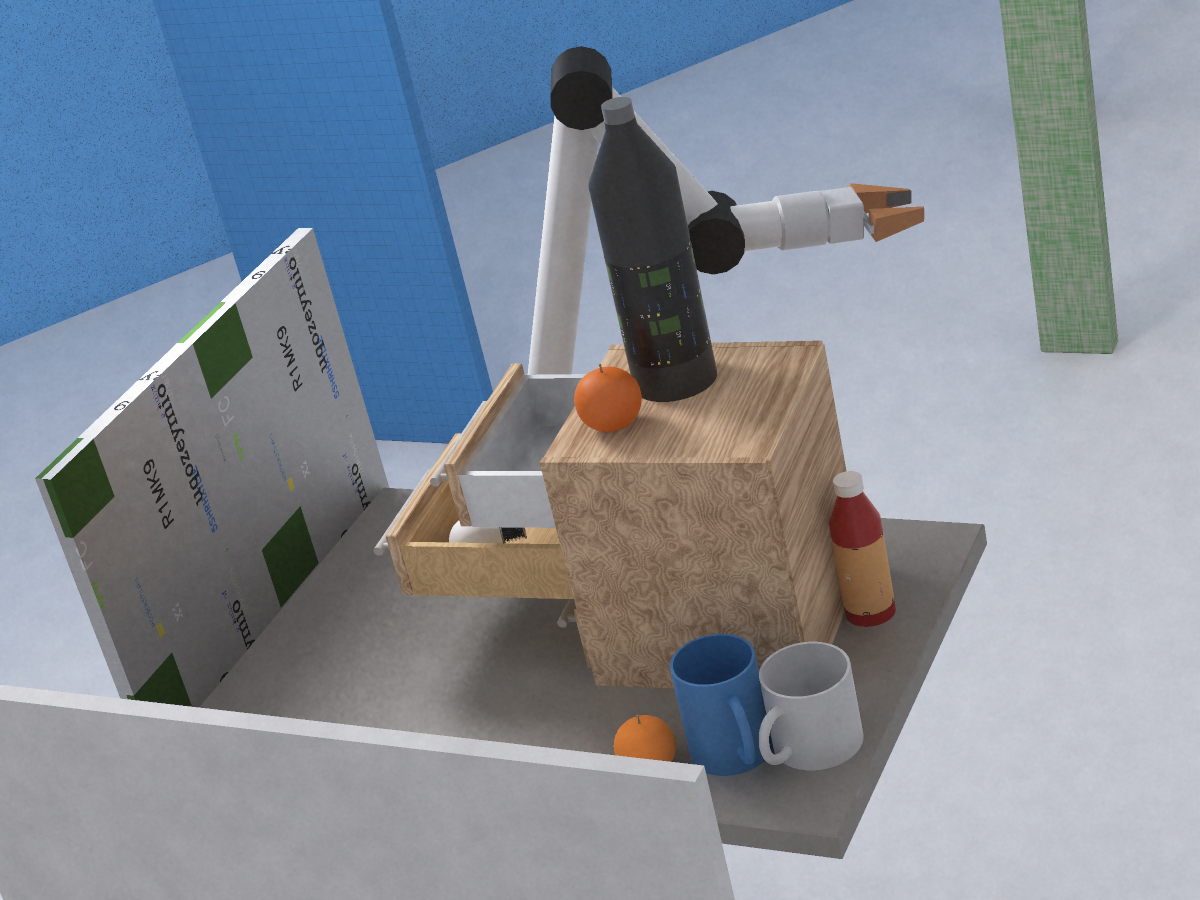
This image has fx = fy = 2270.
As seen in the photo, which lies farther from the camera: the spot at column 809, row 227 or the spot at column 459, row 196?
The spot at column 459, row 196 lies farther out.
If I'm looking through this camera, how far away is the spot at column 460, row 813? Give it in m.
It's 1.91 m away.
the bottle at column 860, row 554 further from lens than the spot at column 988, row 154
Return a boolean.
False
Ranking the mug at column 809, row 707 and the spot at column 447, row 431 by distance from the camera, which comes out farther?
The spot at column 447, row 431.
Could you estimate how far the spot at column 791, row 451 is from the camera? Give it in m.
It's about 2.24 m away.
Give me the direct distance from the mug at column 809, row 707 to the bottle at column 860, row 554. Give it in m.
Best guess: 0.23 m.
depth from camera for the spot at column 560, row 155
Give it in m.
Close to 2.40 m.
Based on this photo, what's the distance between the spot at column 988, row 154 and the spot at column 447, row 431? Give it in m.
1.45 m
